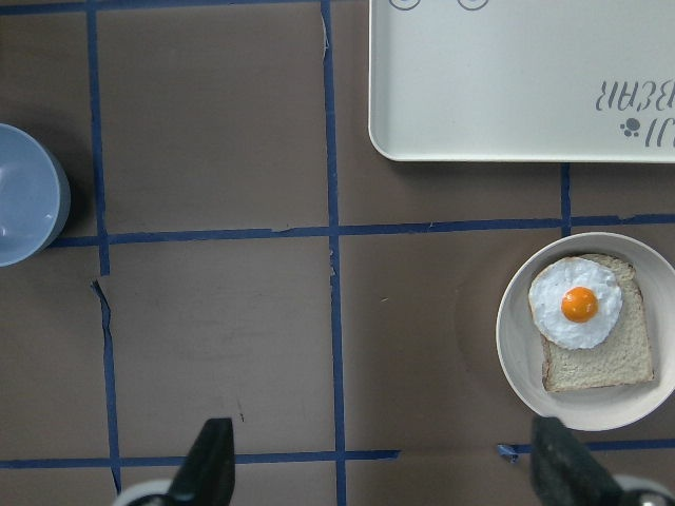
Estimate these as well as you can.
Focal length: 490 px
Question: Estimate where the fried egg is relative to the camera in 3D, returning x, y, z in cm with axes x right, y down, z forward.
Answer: 22.8, 4.2, 47.7

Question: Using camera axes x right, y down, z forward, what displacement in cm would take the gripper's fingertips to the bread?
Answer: 26.9, 5.2, 33.3

